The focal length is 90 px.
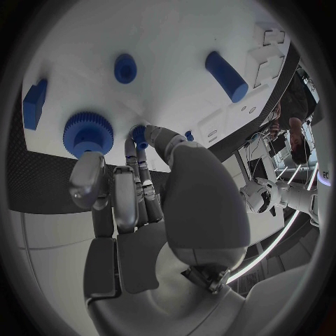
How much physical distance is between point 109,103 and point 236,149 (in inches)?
39.14

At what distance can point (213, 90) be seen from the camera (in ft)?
0.33

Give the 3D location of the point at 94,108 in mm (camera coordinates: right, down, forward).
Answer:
(-71, -48, 72)

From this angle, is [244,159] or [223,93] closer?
[223,93]

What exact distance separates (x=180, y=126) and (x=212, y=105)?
0.06 metres

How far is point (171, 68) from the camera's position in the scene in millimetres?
66

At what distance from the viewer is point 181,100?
10.6cm

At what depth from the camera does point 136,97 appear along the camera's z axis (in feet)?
0.28

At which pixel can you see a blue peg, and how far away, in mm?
[227, 76], 48 mm

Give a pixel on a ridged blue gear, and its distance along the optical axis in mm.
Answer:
(88, 132), 76 mm

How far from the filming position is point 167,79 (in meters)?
0.07

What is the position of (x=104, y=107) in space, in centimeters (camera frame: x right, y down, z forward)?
(-6.2, -5.0, 7.7)

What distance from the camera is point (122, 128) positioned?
0.11m

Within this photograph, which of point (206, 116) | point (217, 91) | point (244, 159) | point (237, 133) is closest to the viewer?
point (217, 91)

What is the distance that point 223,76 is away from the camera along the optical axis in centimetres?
5.1

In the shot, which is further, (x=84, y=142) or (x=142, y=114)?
(x=142, y=114)

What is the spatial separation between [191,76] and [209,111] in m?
0.09

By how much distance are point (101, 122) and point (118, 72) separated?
0.06m

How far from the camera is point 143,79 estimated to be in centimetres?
6.8
